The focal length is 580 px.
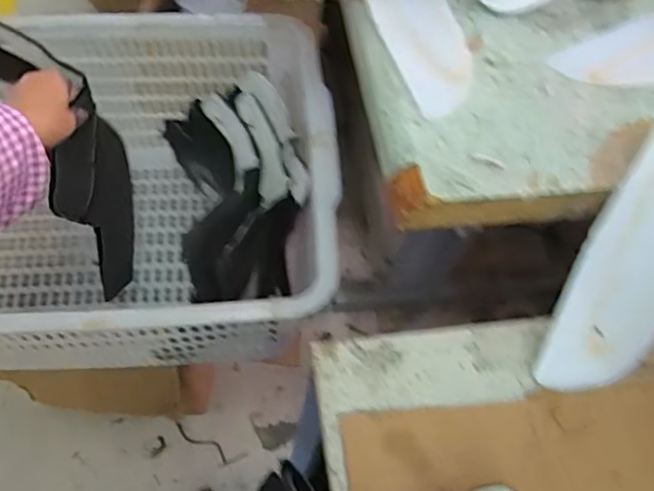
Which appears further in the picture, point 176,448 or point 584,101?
point 176,448

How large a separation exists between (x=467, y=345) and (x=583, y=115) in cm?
21.5

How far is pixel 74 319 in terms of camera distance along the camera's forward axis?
50.9 centimetres

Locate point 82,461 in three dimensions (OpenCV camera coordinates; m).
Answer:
(-0.423, 0.372, 0.972)

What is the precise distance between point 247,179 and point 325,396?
1.104 ft

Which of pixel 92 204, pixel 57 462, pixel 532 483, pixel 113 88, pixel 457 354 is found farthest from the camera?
pixel 57 462

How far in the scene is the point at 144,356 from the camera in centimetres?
66.8

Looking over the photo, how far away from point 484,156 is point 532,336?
0.141m

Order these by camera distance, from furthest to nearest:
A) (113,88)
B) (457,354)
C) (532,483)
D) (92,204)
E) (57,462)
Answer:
(57,462) → (113,88) → (92,204) → (457,354) → (532,483)

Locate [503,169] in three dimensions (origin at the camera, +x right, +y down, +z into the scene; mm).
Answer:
(132, -58, 452)

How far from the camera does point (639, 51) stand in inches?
21.08

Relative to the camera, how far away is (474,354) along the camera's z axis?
17.30 inches

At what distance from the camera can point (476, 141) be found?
469 mm

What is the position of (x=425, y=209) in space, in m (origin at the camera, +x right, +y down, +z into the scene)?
(0.072, -0.027, 0.440)

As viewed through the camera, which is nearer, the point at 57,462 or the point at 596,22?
the point at 596,22

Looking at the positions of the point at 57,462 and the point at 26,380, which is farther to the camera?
the point at 57,462

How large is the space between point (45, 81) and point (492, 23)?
0.409 metres

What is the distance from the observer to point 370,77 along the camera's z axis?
1.616 feet

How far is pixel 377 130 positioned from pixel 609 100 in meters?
0.198

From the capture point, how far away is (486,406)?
0.415 metres

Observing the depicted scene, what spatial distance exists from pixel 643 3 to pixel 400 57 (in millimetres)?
251

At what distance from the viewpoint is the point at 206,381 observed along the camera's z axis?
1023mm

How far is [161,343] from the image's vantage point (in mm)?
628
